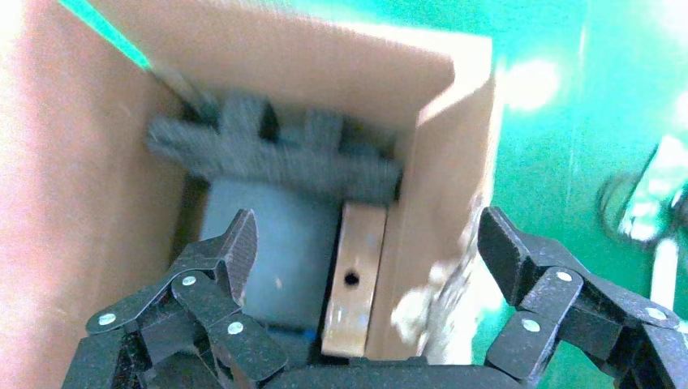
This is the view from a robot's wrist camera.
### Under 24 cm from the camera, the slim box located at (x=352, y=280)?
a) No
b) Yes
a

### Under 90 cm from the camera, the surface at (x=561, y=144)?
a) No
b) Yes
b

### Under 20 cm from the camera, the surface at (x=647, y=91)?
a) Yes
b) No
b

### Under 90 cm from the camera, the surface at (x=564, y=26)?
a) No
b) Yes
b

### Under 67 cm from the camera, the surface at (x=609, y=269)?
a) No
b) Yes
b

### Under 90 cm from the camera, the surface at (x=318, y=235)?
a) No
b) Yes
b

